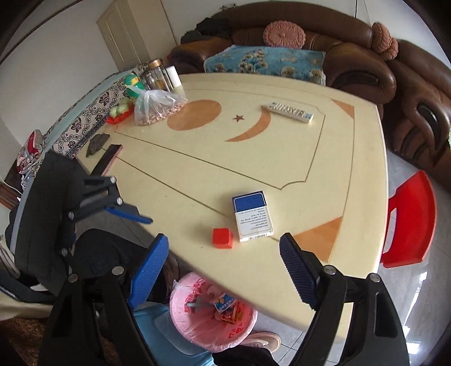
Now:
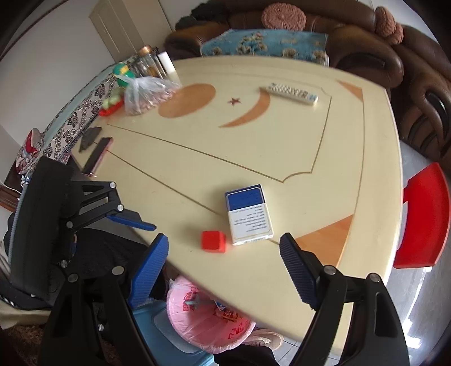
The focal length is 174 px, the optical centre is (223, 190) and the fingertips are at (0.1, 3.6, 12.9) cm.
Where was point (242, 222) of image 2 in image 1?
[247, 222]
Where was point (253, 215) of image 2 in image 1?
[256, 216]
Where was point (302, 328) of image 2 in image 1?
[302, 316]
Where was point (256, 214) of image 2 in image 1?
[259, 215]
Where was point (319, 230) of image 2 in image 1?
[313, 229]
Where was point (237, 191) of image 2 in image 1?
[242, 196]
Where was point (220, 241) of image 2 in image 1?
[229, 236]
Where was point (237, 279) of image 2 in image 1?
[242, 271]
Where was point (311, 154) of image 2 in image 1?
[305, 165]
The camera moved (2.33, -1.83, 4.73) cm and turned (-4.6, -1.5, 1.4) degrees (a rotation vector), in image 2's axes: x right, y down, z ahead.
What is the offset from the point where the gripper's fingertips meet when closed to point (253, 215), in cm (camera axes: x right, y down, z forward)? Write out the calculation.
Same point in image 1: (256, 216)
Lens distortion: small
With the camera's turn undone = (256, 216) rotated by (4.6, 1.5, -1.4) degrees = (261, 201)
Disparity in y = 201 - 215 = -14 px
Pixels from centre = 201 - 190 = 11 px
Depth = (focal length * move down - pixels from centre * move ahead) / disparity = (174 * (-1.83) - 11 * 4.73) / (-14) = (-318.42 - 52.03) / (-14) = -370.45 / (-14) = 26.5 cm
Right of the camera ≈ 4.6 cm
Down from the camera ≈ 4.0 cm
Offset = (right, down, depth) - fingertips = (4.6, 4.0, 26.5) - (0.1, 3.6, 12.9) = (4.5, 0.4, 13.6) cm
Between the fingers? no
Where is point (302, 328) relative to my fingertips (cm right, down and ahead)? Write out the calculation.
Same point in image 1: (302, 316)
Lens distortion: too large to triangulate
Estimated depth ≈ 17.4 cm
Right of the camera ≈ 11.7 cm
Down from the camera ≈ 20.4 cm
Offset = (right, down, depth) - fingertips = (11.7, 20.4, 17.4) - (0.1, 3.6, 12.9) = (11.6, 16.8, 4.5) cm
Between the fingers? no
